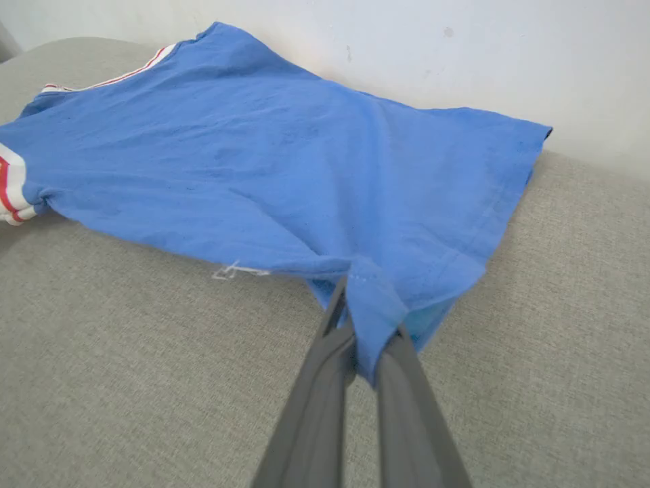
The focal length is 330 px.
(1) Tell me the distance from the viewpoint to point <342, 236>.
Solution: approximately 213 mm
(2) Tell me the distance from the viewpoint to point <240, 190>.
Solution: approximately 260 mm
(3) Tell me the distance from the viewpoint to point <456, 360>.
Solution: approximately 171 mm
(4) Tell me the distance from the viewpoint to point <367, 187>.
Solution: approximately 246 mm
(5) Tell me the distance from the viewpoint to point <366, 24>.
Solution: approximately 396 mm
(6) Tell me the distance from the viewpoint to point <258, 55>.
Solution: approximately 395 mm
